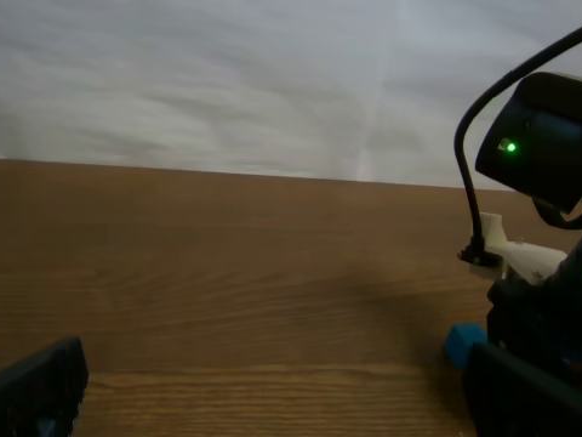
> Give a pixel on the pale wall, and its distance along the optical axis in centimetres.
[195, 73], 55.6 centimeters
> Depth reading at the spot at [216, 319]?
About 35.0 centimeters.
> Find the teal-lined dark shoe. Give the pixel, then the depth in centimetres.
I can't find the teal-lined dark shoe in this picture.
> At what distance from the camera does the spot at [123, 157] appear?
About 60.0 centimeters.
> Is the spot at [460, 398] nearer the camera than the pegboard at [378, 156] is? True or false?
The camera can't see the pegboard from here.
